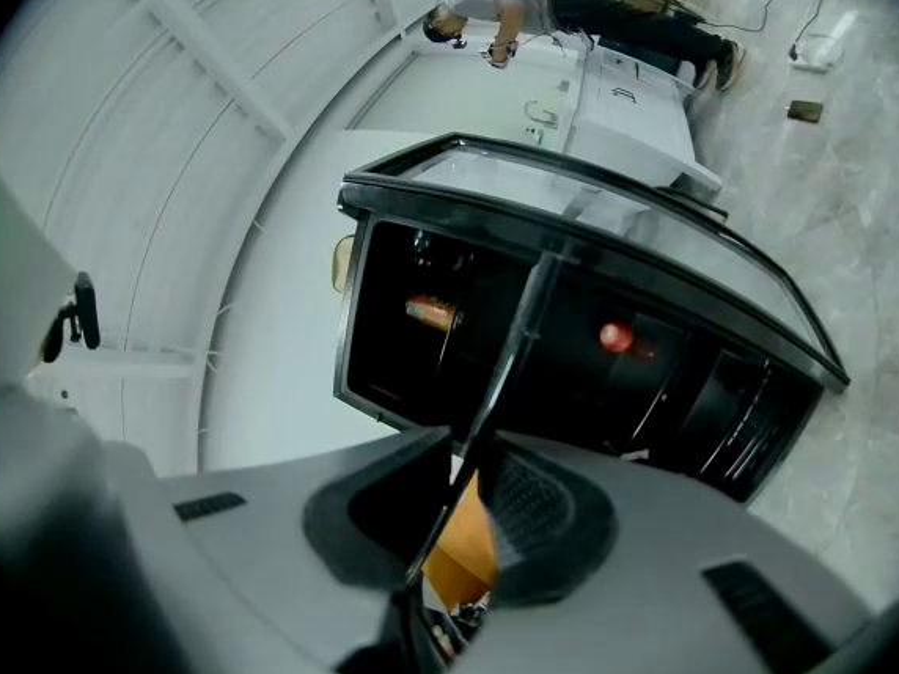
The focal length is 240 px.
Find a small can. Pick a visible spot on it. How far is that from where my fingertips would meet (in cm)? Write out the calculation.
Where the fingertips would meet: pixel (447, 424), depth ≈ 10.7 cm
Small can: pixel (426, 310), depth ≈ 46.3 cm
Ahead = object depth - fingertip depth = 46.3 - 10.7 = 35.6 cm
Right of the fingertips ≈ -6.2 cm
Down from the fingertips ≈ -5.8 cm
Straight-line distance = √(ahead² + right² + down²) = √(35.6² + (-6.2)² + (-5.8)²) = 36.6 cm
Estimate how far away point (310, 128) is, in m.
1.58
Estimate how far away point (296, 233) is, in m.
1.39
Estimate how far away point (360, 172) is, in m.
0.27
